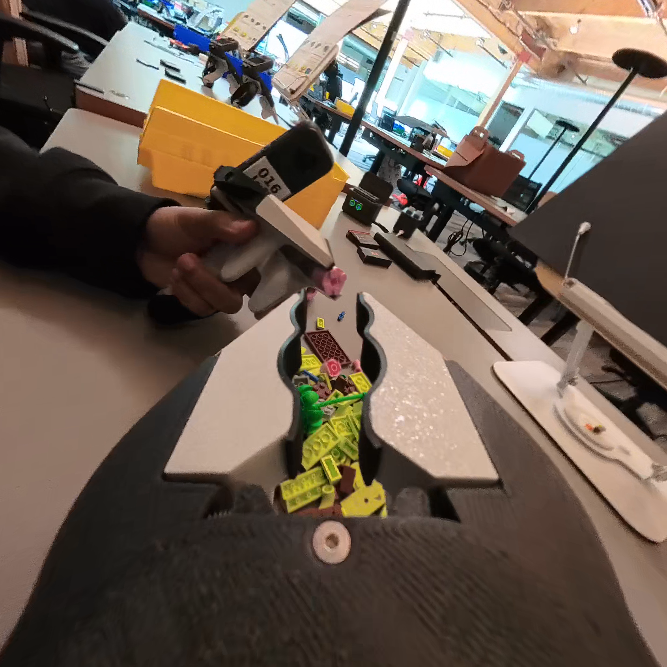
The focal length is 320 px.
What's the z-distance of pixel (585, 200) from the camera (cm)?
39.5 cm
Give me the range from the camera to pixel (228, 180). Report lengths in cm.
20.5 cm
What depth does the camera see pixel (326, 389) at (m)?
0.272 m
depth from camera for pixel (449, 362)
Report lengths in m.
0.093 m
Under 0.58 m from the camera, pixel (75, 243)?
yes
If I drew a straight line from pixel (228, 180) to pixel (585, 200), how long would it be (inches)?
17.3 in
